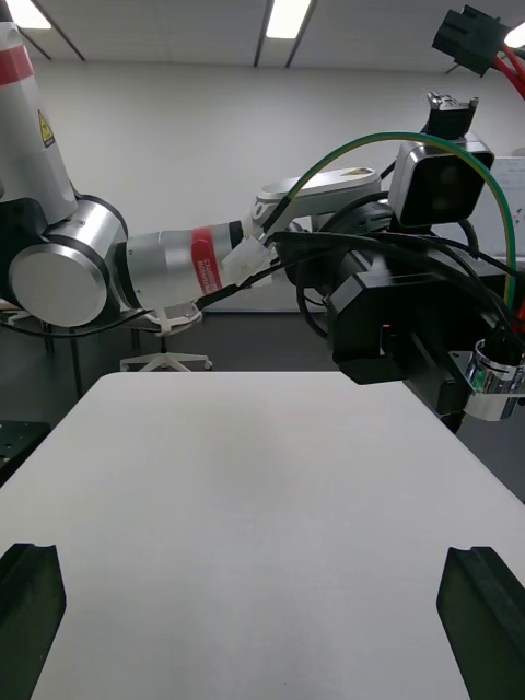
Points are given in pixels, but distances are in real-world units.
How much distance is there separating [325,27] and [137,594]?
4.694 meters

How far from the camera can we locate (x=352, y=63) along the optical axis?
4.523 metres

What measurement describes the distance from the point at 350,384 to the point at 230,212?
420.3 cm

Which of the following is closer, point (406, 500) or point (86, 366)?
point (406, 500)

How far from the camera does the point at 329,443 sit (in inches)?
28.90

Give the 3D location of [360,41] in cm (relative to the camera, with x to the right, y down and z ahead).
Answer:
(98.8, -294.9, 403.6)

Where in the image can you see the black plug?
[473, 37]

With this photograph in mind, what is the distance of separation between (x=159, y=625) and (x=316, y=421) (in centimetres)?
48.3

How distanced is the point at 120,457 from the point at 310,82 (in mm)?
5027

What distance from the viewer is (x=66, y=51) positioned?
14.054ft

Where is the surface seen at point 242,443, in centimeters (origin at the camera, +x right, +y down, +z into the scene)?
(-2.4, 15.7, 73.1)

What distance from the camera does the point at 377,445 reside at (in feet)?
2.386

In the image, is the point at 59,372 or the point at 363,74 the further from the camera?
the point at 363,74

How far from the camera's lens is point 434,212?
0.894 feet

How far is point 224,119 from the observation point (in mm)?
4640

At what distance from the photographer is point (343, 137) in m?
4.729

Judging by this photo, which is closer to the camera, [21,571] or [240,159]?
[21,571]

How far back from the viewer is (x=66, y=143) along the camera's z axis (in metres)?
4.611
